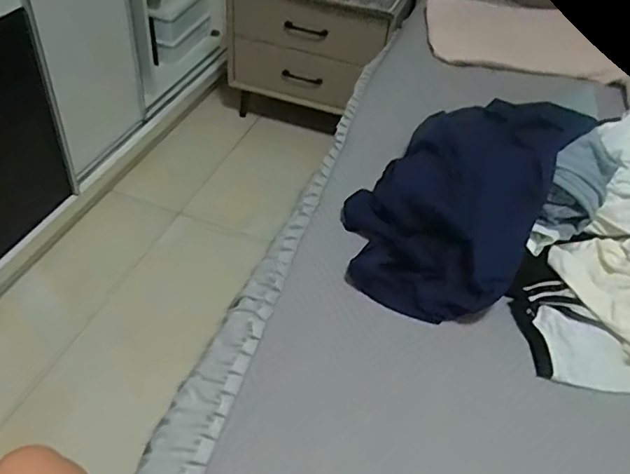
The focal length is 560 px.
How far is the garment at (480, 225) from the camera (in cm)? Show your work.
Edge pixels: (506, 101), (393, 311)
Physical span ≈ 32.9 cm
Span in the image = sqrt((506 - 393)^2 + (311 - 101)^2) = 238 px
Distance from the camera = focal length * physical span / span in the image = 560 * 32.9 / 238 = 77.4 cm
